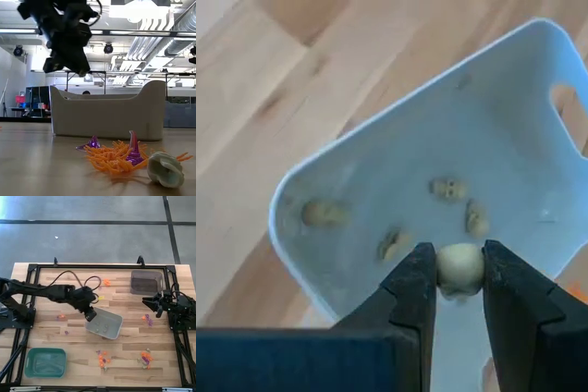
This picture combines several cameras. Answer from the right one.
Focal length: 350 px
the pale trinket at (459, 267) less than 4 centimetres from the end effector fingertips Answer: Yes
